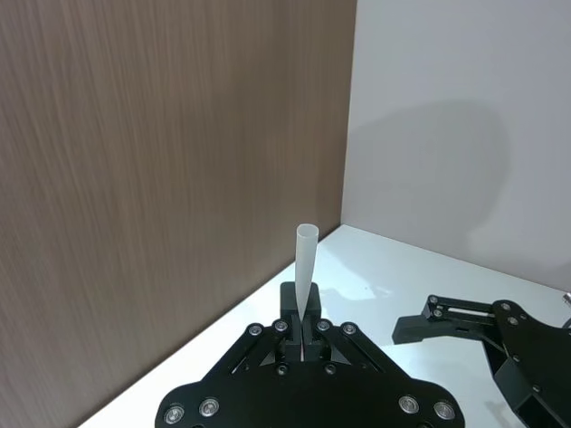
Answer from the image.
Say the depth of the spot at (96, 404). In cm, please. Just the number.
36.0
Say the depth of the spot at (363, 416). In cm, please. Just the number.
10.9
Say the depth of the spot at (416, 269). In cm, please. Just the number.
59.7
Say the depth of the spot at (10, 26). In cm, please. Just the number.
22.9
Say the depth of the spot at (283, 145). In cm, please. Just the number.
50.6
